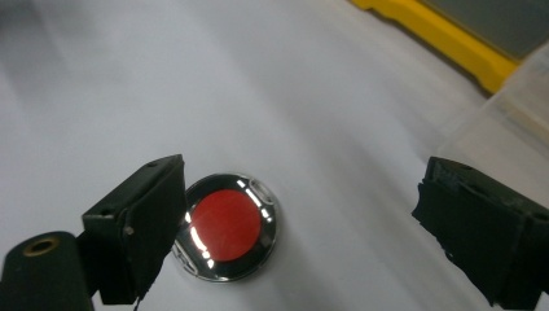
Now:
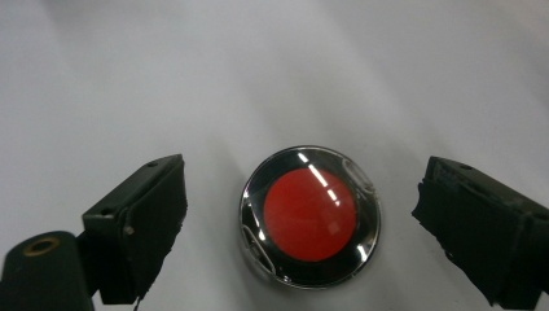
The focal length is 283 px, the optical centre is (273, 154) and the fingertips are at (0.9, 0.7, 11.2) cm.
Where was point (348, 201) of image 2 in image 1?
[254, 211]
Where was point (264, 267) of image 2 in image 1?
[190, 270]
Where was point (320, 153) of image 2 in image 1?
[233, 178]
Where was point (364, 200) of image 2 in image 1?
[266, 209]
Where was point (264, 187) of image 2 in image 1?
[193, 205]
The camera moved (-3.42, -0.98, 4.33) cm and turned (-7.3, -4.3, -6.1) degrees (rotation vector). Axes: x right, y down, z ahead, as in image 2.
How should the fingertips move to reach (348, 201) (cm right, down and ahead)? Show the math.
In image 1: (254, 211)
Lens distortion: small
Without the rotation = (254, 211) rotated by (7.3, 4.3, 6.1) degrees = (271, 173)
Parallax in x = 271 − 348 = -77 px
Pixels from centre = 271 − 273 = -2 px
Depth = (focal length × move right − pixels from centre × move ahead) ÷ parallax = (283 × (-3.42) − (-2) × 4.33) ÷ (-77) = (-967.86 − (-8.66)) ÷ (-77) = -959.2 ÷ (-77) = 12.5 cm
Right of the camera = (x − centre x) × depth ÷ focal length = (348 − 273) × 12.5 ÷ 283 = 3.3 cm
Down from the camera = (y − centre y) × depth ÷ focal length = (201 − 154) × 12.5 ÷ 283 = 2.1 cm
Offset = (right, down, depth) − fingertips = (3.3, 2.1, 12.5) − (0.9, 0.7, 11.2) = (2.4, 1.4, 1.3) cm
Is that point where the fingertips would close? maybe
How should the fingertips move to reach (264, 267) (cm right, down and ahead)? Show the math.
In image 1: (190, 270)
Lens distortion: small
Without the rotation = (190, 270) rotated by (7.3, 4.3, 6.1) degrees = (206, 220)
Parallax in x = 206 − 264 = -58 px
Pixels from centre = 206 − 273 = -67 px
Depth = (focal length × move right − pixels from centre × move ahead) ÷ parallax = (283 × (-3.42) − (-67) × 4.33) ÷ (-58) = (-967.86 − (-290.11)) ÷ (-58) = -677.75 ÷ (-58) = 11.7 cm
Right of the camera = (x − centre x) × depth ÷ focal length = (264 − 273) × 11.7 ÷ 283 = -0.4 cm
Down from the camera = (y − centre y) × depth ÷ focal length = (267 − 154) × 11.7 ÷ 283 = 4.7 cm
Offset = (right, down, depth) − fingertips = (-0.4, 4.7, 11.7) − (0.9, 0.7, 11.2) = (-1.3, 4.0, 0.5) cm
Is that point where the fingertips would close? no
